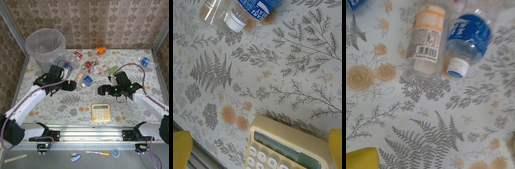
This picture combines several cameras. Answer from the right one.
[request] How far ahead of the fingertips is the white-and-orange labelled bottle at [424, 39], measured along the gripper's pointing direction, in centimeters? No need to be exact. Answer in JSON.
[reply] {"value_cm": 16}
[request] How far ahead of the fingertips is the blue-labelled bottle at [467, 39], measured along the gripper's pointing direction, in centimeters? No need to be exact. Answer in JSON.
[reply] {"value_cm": 17}
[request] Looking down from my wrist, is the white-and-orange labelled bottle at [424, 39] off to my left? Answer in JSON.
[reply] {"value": true}
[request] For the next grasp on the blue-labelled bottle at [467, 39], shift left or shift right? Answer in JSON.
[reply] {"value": "right"}
